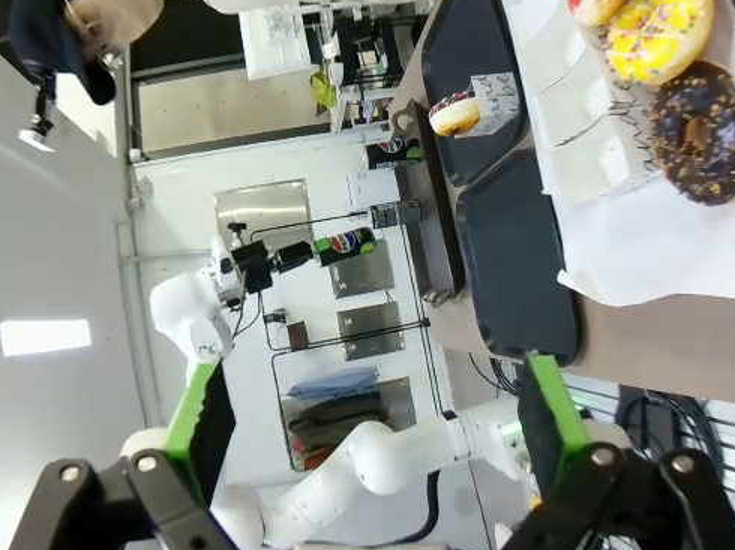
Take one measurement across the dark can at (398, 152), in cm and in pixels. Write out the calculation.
Physical size ≈ 11.0 cm
Endpoints: (366, 158), (420, 149)
Size in the image = √((420 - 366)² + (158 - 149)²) = 55 px
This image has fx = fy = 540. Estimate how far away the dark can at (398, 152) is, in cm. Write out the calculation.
Distance = focal length × physical size / size in the image = 540 × 11.0 / 55 = 108.0 cm
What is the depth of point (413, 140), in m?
1.07
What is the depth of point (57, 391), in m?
2.13
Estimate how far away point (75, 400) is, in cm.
227.2
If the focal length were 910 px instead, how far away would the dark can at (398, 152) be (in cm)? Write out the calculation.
Distance = focal length × physical size / size in the image = 910 × 11.0 / 55 = 182.0 cm
